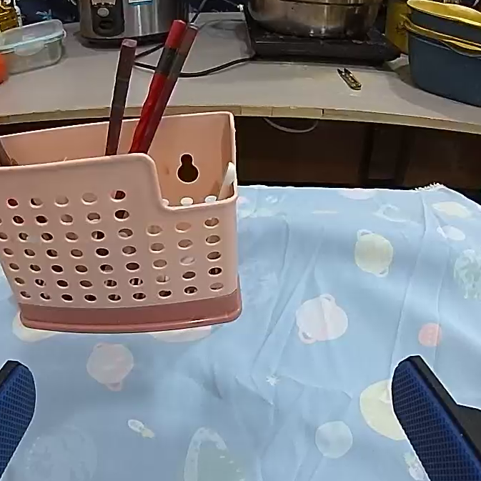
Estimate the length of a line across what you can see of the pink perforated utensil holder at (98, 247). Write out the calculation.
Actual size: about 16.0 cm
Edge pixels: (96, 123), (115, 330)
Size in pixels = sqrt((115 - 96)^2 + (330 - 123)^2) = 208 px
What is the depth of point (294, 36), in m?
0.74
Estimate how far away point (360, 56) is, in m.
0.74
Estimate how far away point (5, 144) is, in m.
0.31
